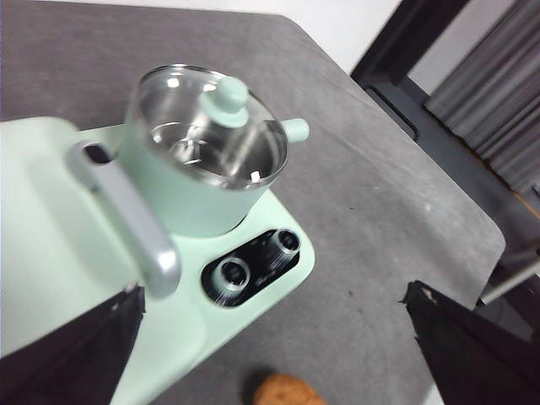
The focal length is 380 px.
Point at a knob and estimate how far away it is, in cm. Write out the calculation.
Location: (231, 274)
Edges: (217, 290), (245, 262)
Size in pixels = √((245 - 217)² + (290 - 262)²) = 40 px
Physical size ≈ 3.8 cm
Depth = focal length × physical size / size in pixels = 380 × 3.8 / 40 = 36.1 cm
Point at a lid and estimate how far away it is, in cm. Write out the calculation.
Location: (207, 124)
Edges: (133, 101), (286, 152)
Size in pixels = √((286 - 133)² + (152 - 101)²) = 161 px
Physical size ≈ 15.3 cm
Depth = focal length × physical size / size in pixels = 380 × 15.3 / 161 = 36.1 cm
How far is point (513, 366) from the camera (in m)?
0.074
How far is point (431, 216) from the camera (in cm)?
75.0
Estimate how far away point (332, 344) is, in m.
0.459
